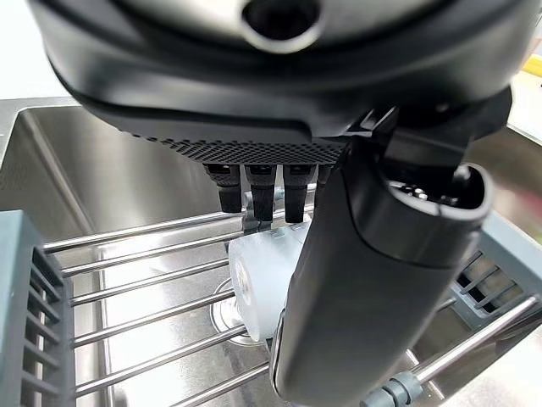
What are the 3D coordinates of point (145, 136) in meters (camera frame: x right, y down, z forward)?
(-0.035, -0.020, 0.066)

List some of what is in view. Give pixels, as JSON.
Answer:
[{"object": "cup", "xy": [255, 285]}]

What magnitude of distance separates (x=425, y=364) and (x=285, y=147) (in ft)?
0.547

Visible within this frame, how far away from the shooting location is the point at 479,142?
46.7cm

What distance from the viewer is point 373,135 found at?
0.061 m

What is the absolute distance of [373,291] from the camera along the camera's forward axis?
0.209 feet

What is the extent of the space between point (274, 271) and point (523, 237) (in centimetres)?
22.6

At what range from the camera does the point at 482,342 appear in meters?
0.174

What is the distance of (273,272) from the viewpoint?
0.155m

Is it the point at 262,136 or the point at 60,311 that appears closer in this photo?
the point at 262,136

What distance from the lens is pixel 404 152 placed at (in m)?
0.056

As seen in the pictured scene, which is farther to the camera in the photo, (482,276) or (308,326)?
(482,276)

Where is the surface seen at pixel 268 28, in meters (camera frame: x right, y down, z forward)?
(-0.002, -0.031, 0.043)

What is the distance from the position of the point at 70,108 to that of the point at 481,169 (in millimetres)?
336

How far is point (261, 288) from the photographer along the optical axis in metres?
0.153

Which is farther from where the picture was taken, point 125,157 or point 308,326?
point 125,157

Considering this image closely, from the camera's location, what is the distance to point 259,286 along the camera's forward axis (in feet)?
0.501

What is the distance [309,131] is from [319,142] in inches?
0.43
